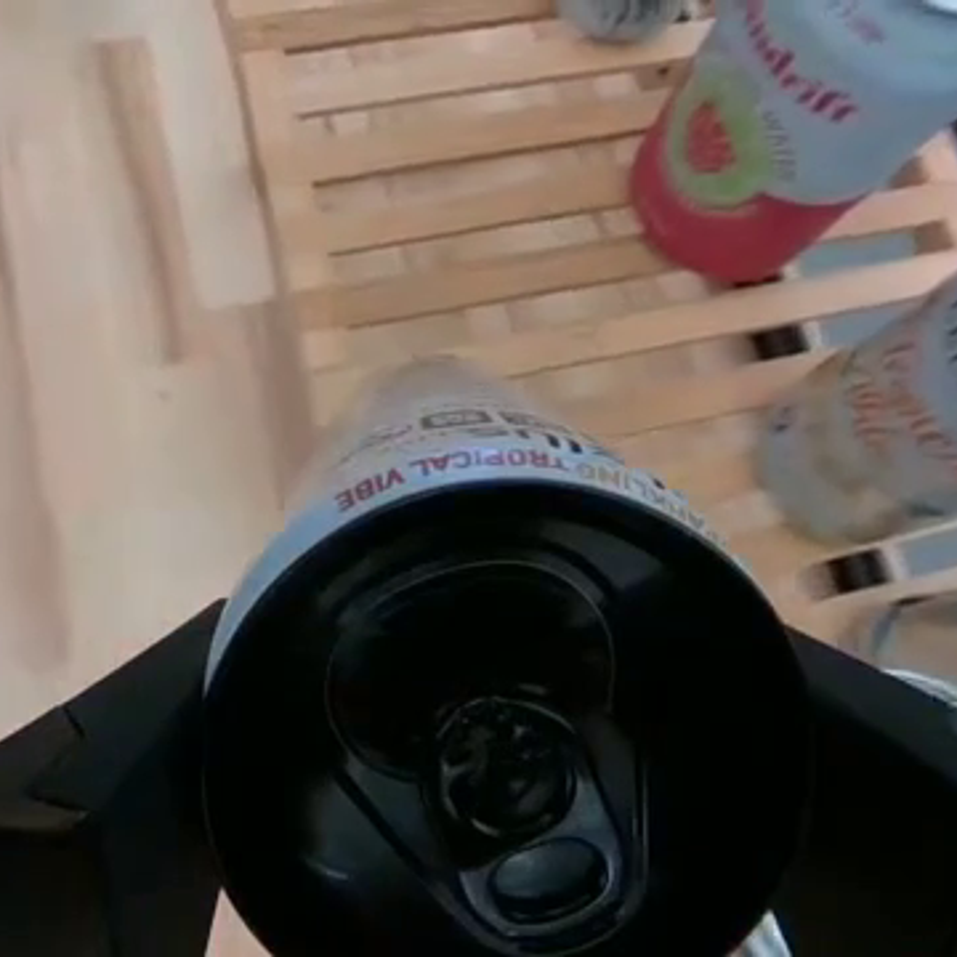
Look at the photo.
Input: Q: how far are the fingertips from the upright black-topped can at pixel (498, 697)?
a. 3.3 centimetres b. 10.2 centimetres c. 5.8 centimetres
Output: a
